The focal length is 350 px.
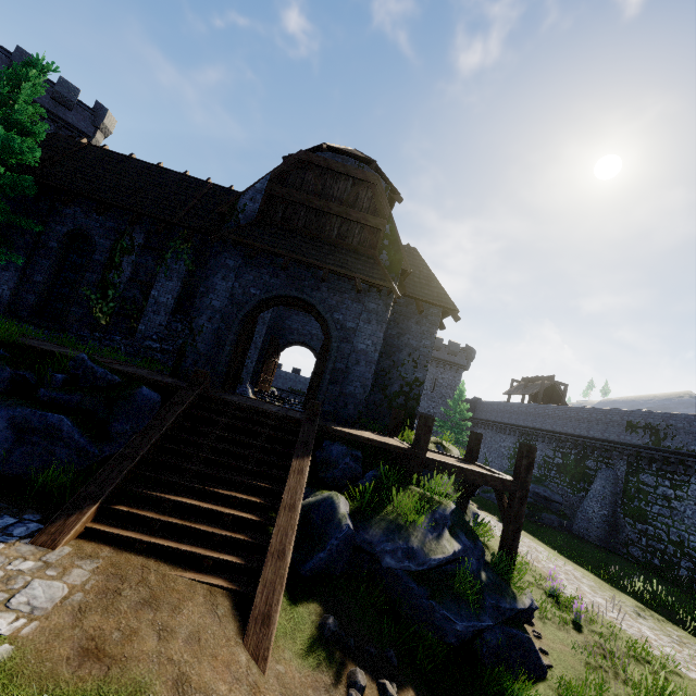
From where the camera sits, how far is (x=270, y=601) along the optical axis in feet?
15.5

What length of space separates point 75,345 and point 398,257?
12.0 metres

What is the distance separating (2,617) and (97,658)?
1024 mm

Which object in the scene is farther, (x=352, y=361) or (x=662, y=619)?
(x=662, y=619)

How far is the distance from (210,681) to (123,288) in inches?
562

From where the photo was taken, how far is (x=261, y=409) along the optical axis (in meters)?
8.80

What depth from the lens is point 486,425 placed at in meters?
47.2

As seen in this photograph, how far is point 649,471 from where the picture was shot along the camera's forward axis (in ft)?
80.1

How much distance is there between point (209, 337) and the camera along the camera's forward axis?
11.5 metres

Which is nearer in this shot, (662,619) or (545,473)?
(662,619)

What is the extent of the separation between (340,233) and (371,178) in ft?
7.82

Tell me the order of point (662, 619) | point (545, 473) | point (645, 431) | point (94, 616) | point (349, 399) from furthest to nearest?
1. point (545, 473)
2. point (645, 431)
3. point (662, 619)
4. point (349, 399)
5. point (94, 616)

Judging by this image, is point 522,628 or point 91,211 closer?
point 522,628

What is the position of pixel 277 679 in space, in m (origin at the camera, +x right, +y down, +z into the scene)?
(-0.82, 3.86, 4.06)

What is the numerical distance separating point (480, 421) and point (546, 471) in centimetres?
1456

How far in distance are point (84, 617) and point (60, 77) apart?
37.7m

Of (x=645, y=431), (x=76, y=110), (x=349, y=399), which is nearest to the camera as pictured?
(x=349, y=399)

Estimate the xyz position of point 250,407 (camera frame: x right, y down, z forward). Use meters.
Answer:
(-2.45, 1.49, 8.77)

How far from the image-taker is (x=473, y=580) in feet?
25.5

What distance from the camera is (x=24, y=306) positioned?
13781mm

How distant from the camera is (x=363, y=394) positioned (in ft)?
38.8

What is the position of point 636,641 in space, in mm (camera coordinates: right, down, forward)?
(8712, 8843, 10500)

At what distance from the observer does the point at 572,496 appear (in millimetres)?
30188
